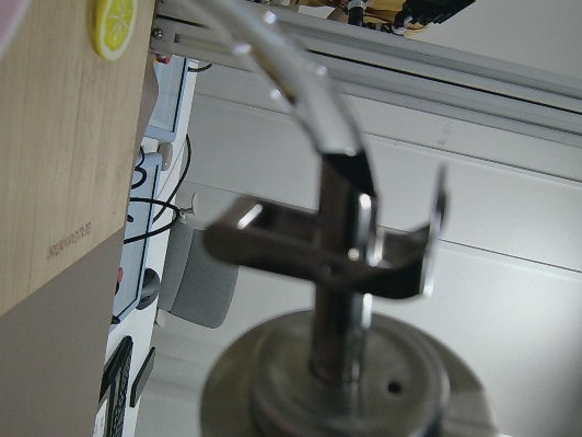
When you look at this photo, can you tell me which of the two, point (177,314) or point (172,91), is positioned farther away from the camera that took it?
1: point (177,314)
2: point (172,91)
1
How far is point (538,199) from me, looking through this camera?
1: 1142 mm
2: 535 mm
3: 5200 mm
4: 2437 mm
4
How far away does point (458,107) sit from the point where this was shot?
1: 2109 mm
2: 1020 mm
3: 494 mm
3
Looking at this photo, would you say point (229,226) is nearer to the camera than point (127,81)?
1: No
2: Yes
2
